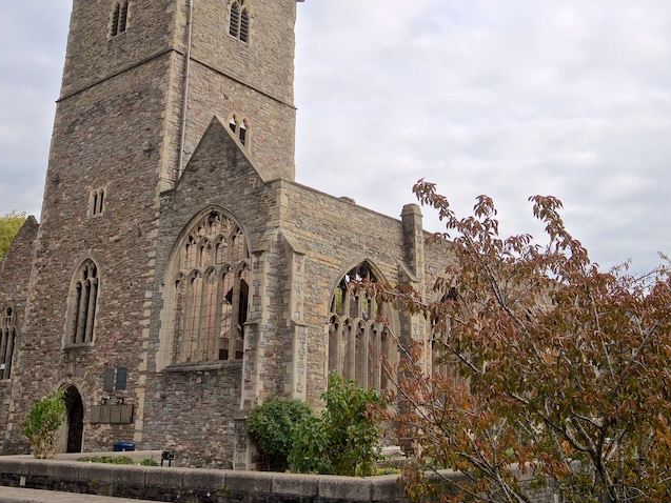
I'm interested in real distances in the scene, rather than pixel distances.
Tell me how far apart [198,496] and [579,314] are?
5.31m

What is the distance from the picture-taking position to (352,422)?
10922 mm

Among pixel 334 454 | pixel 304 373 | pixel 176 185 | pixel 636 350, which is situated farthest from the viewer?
pixel 176 185

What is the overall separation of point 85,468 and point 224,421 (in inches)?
228

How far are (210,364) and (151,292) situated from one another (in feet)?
10.3

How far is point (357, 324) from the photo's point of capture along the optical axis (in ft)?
58.9

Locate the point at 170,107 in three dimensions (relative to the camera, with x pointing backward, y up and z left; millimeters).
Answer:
(-20756, 4119, 4732)

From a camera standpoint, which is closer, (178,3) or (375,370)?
(375,370)

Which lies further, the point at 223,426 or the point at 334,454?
the point at 223,426

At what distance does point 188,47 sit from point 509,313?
56.6 feet

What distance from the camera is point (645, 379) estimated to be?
6.16 meters

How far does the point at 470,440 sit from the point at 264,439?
8354mm

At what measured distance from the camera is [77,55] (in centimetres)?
2481

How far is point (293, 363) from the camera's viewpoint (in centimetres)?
1545

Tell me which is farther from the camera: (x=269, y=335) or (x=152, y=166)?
(x=152, y=166)

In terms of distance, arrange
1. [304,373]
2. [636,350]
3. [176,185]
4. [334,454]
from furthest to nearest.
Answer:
1. [176,185]
2. [304,373]
3. [334,454]
4. [636,350]

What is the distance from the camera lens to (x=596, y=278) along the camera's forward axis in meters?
6.68

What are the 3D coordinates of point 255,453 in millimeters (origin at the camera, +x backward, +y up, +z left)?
(-14992, -4172, 1652)

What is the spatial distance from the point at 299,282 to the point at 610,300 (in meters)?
10.0

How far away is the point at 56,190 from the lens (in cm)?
2348

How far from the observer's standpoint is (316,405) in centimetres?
1589

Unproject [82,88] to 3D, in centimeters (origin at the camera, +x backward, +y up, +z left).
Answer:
(-2390, 535, 831)

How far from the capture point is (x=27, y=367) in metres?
22.0
